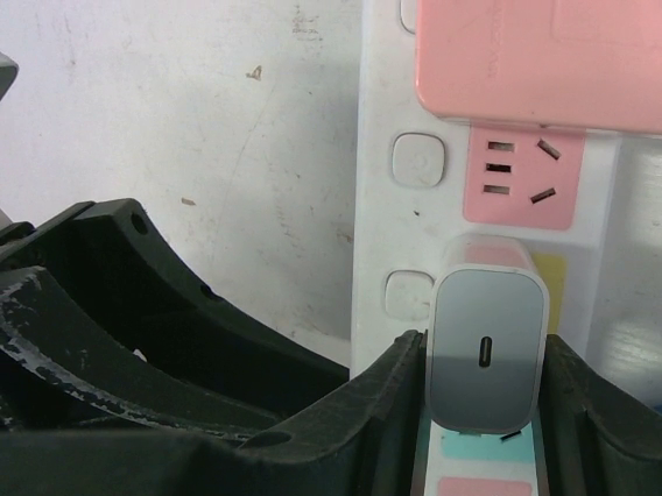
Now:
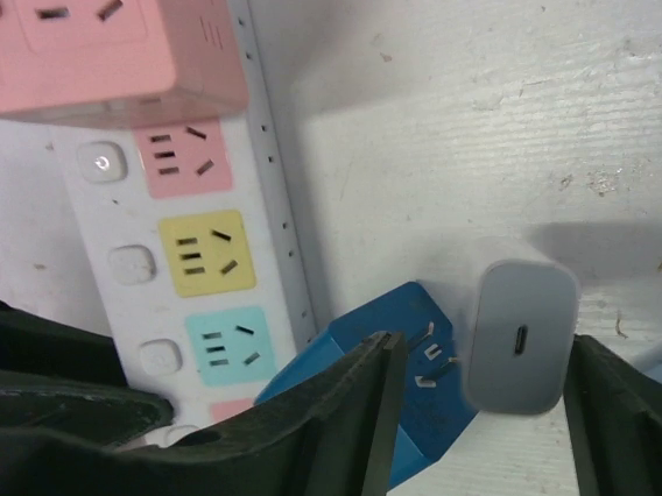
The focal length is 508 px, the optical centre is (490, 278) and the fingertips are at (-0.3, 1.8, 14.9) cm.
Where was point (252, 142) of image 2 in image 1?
[611, 177]
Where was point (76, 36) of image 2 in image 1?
[622, 28]
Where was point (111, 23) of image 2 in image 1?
out of view
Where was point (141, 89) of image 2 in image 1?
out of view
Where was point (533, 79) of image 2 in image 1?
out of view
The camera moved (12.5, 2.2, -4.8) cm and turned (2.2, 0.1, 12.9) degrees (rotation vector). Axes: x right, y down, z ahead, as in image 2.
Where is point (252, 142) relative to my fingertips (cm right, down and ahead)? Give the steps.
Same point in image 1: (611, 177)
Lens distortion: small
Without the rotation = (611, 177) rotated by (-2.2, -0.1, -12.9) degrees = (586, 173)
Disparity in x = 586 − 252 = 334 px
Pixels from centre = 586 − 490 = 96 px
Depth = (focal length × move right − pixels from centre × move ahead) ÷ disparity = (508 × 12.5 − 96 × (-4.8)) ÷ 334 = (6350 − (-460.8)) ÷ 334 = 6810.8 ÷ 334 = 20.4 cm
Right of the camera = (x − centre x) × depth ÷ focal length = (252 − 490) × 20.4 ÷ 508 = -9.6 cm
Down from the camera = (y − centre y) × depth ÷ focal length = (142 − 278) × 20.4 ÷ 508 = -5.5 cm
Offset = (right, down, depth) − fingertips = (-9.6, -5.5, 20.4) − (-0.3, 1.8, 14.9) = (-9.3, -7.3, 5.5) cm
Would the fingertips close on that exact spot? no
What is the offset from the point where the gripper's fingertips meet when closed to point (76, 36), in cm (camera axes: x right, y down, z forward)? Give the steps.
Same point in image 1: (622, 28)
Lens distortion: small
Without the rotation = (622, 28) rotated by (-2.2, -0.1, -12.9) degrees = (563, 29)
Disparity in x = 563 − 76 = 487 px
Pixels from centre = 563 − 490 = 73 px
Depth = (focal length × move right − pixels from centre × move ahead) ÷ disparity = (508 × 12.5 − 73 × (-4.8)) ÷ 487 = (6350 − (-350.4)) ÷ 487 = 6700.4 ÷ 487 = 13.8 cm
Right of the camera ≈ -11.4 cm
Down from the camera ≈ -6.7 cm
Offset = (right, down, depth) − fingertips = (-11.4, -6.7, 13.8) − (-0.3, 1.8, 14.9) = (-11.1, -8.5, -1.1) cm
Would the fingertips close on that exact spot? no
